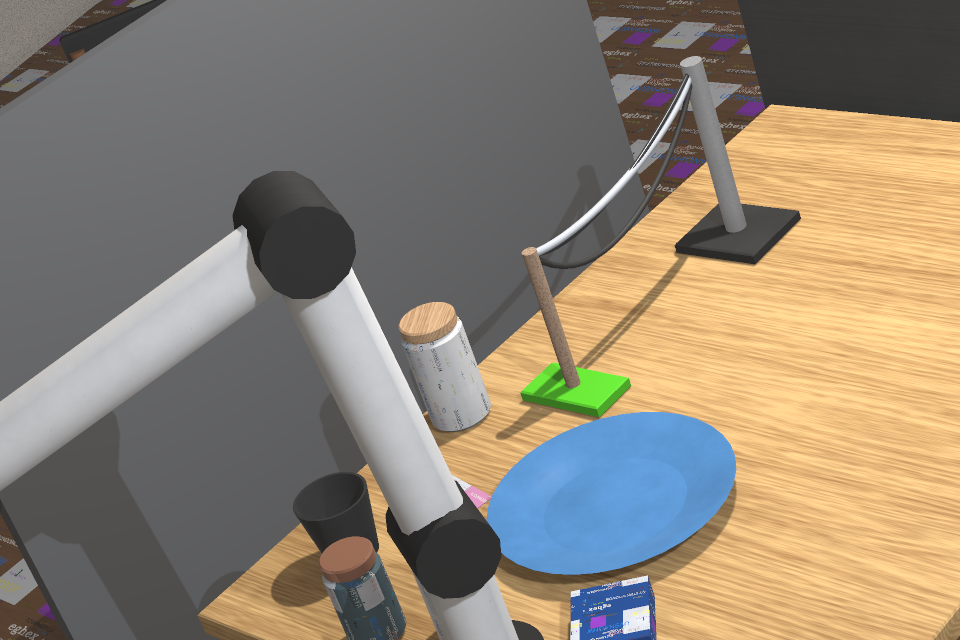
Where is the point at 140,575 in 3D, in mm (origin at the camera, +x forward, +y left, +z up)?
(2524, 419, -315)

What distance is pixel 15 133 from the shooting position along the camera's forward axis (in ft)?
7.546

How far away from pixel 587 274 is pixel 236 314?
3.058 ft

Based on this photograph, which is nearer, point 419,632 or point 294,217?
point 294,217

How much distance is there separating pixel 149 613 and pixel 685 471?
0.771 meters

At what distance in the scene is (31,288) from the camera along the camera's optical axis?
7.699 ft

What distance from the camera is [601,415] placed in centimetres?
228.9

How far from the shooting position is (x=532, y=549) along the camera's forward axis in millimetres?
2097

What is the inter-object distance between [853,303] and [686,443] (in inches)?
11.74

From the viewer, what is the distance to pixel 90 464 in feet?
8.019

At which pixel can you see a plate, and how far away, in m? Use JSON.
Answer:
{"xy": [612, 492], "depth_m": 2.153}

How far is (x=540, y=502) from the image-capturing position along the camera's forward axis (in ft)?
7.129

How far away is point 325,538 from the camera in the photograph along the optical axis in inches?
84.87

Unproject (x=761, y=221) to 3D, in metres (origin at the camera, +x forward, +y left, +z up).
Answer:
(2.515, -0.346, 0.121)

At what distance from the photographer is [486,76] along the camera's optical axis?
283.3 centimetres

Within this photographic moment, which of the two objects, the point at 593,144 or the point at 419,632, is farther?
the point at 593,144

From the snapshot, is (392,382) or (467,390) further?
(467,390)

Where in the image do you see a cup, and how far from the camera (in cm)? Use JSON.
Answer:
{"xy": [336, 509], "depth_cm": 221.8}

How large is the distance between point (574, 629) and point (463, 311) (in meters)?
0.981
